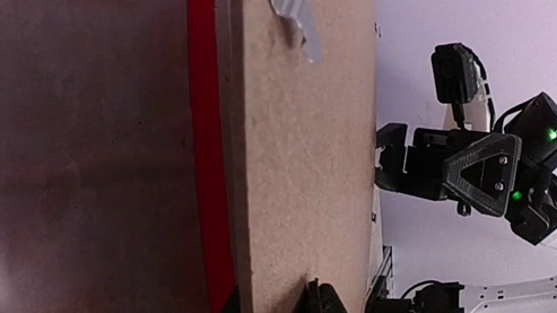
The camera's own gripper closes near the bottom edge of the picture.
My fingers reach the brown backing board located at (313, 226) once I move 0.8 cm to the right, 1.4 cm up and 1.3 cm forward.
